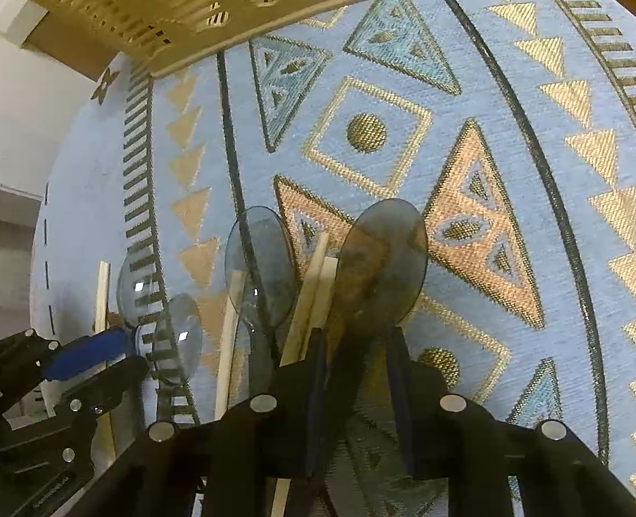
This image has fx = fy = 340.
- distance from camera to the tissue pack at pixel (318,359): not visible
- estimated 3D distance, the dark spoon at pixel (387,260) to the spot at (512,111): 8.5 centimetres
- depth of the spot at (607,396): 9.2 centimetres
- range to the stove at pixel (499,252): not found
